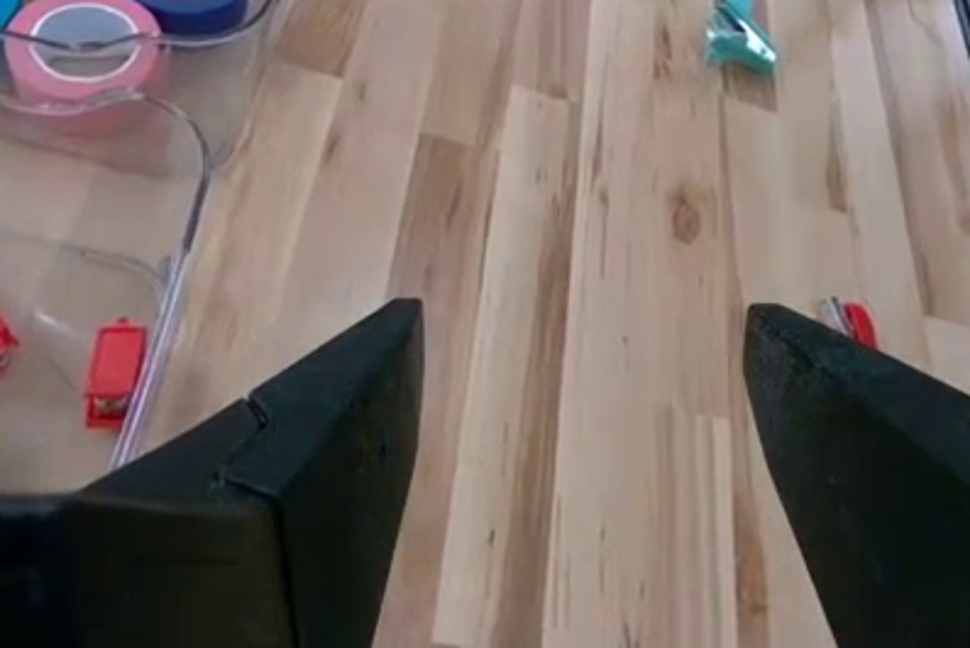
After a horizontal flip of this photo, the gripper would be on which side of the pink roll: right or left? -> left
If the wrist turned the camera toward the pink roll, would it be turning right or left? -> left
